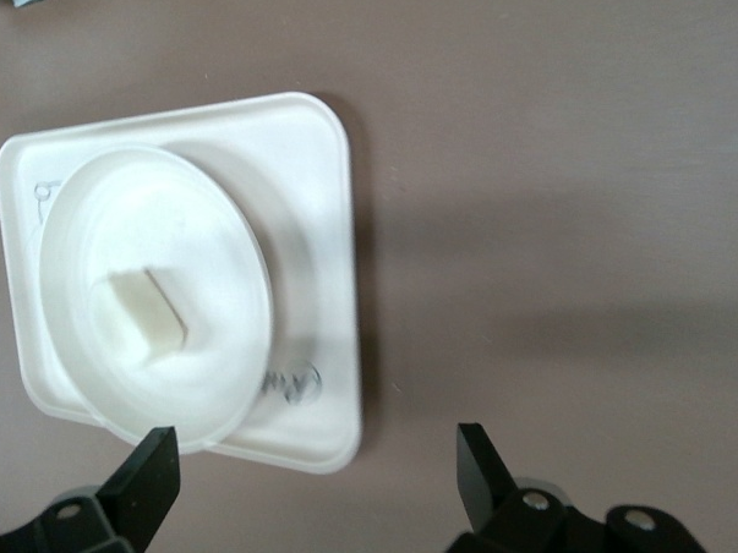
* **lateral move to align with the plate at (138, 209):** left by 5.0 inches
* **EE vertical move in image to aim at the plate at (138, 209):** up
* **remaining stroke from the fingertips to the plate at (138, 209):** 6.3 inches
